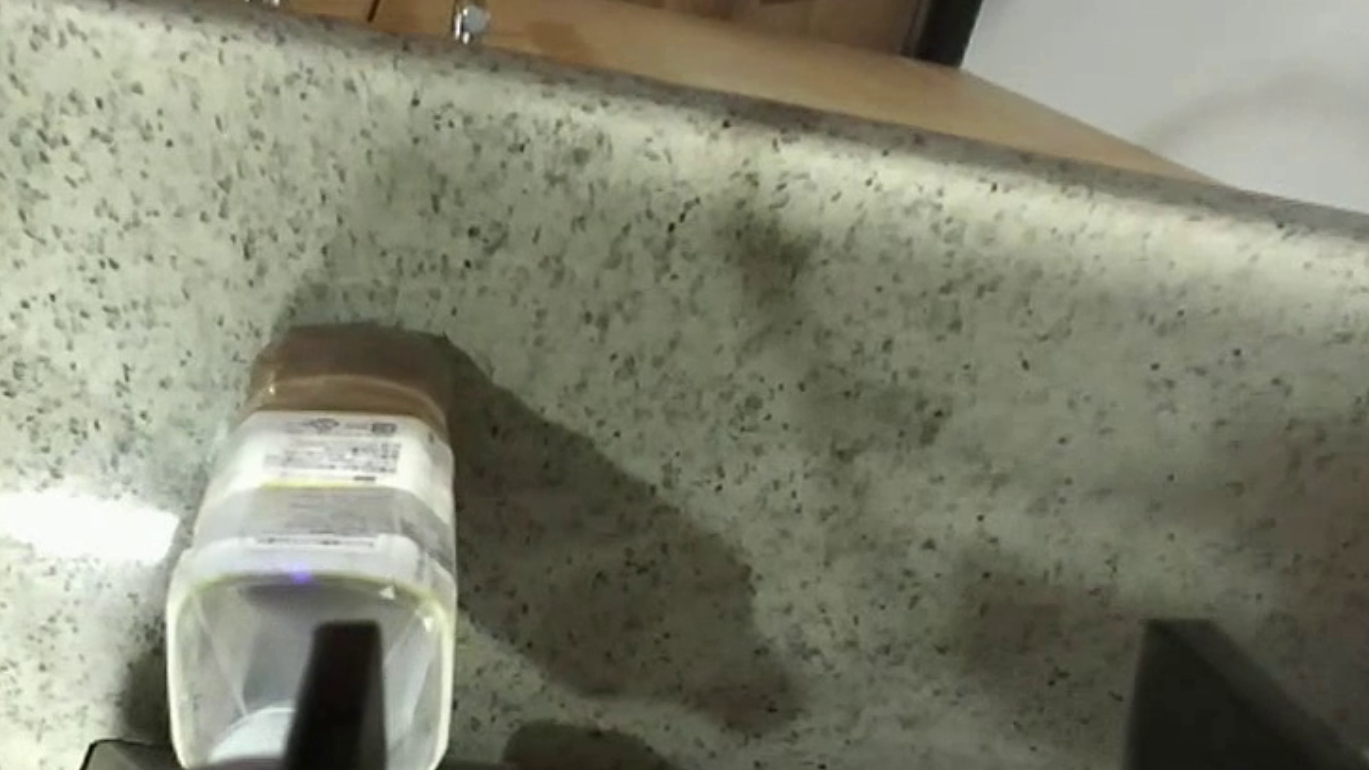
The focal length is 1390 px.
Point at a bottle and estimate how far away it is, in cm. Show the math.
Location: (326, 517)
Edge pixels: (185, 550), (455, 566)
Size in the image = √((455 - 185)² + (566 - 550)²) = 270 px
Real size ≈ 5.6 cm
Depth = focal length × real size / size in the image = 1390 × 5.6 / 270 = 28.8 cm
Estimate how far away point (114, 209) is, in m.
0.402
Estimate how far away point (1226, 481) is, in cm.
46.3
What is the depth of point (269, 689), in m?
0.273
